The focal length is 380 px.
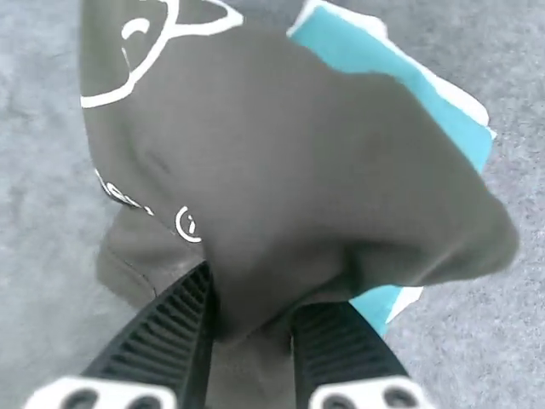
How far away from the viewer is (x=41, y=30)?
0.217 meters

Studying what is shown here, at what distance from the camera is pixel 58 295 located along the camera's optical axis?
9.54 inches

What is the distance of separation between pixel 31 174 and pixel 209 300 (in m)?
0.179

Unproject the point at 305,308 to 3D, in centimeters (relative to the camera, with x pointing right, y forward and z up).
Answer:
(0.7, 10.9, -2.9)

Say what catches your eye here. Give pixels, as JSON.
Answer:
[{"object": "teal shirt", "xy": [403, 78]}]

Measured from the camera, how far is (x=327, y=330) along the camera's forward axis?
3.85 inches

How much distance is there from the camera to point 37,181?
0.229 meters

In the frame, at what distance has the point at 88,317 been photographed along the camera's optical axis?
9.77 inches

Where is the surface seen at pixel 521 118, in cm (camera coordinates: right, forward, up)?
(17.7, 28.4, 6.4)

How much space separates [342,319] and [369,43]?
0.140 meters

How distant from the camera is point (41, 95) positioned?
222 millimetres

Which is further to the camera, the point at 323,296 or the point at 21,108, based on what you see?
the point at 21,108

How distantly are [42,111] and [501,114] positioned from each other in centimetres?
30.5

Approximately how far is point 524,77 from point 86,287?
0.336 meters

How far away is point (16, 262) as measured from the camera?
234 millimetres

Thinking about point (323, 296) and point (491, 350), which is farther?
point (491, 350)

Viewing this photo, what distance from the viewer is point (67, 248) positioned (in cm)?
23.9

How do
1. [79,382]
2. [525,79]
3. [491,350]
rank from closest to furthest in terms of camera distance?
[79,382]
[525,79]
[491,350]
